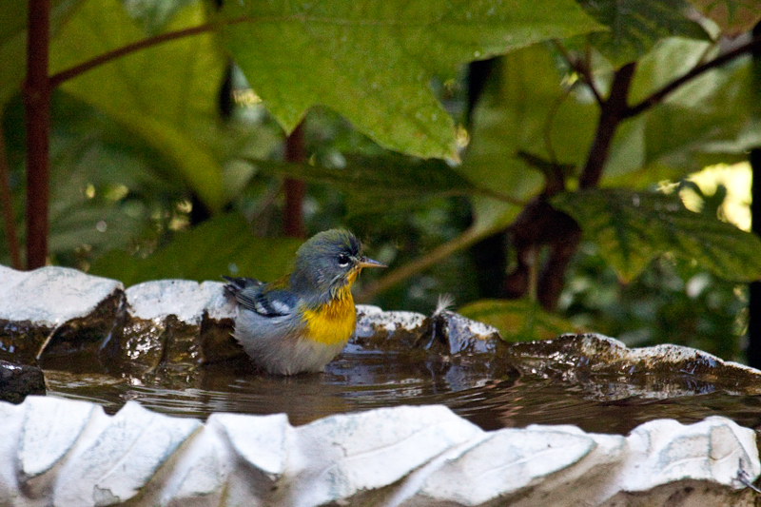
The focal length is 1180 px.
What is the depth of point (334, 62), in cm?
61.1
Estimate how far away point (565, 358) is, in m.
0.578
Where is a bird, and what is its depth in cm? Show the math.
Pixel: (301, 305)
Edge pixels: (253, 360), (358, 241)
Apparent size = sqrt((358 - 253)**2 + (360 - 241)**2) = 159 px
Real size ~ 8.2 cm
Distance from the camera = focal length * real size / apparent size = 1180 * 8.2 / 159 = 60.9 cm
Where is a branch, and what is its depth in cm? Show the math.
Pixel: (128, 50)
Edge pixels: (50, 79), (241, 20)
Apparent size = sqrt((241 - 50)**2 + (79 - 20)**2) = 200 px
Real size ~ 10.6 cm
Distance from the camera = focal length * real size / apparent size = 1180 * 10.6 / 200 = 62.5 cm
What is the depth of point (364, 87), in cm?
60.7
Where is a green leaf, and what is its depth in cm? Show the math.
Pixel: (380, 176)
Edge pixels: (249, 161), (478, 189)
Apparent size = sqrt((478 - 249)**2 + (189 - 161)**2) = 231 px
Real size ~ 13.4 cm
Distance from the camera = focal length * real size / apparent size = 1180 * 13.4 / 231 = 68.5 cm
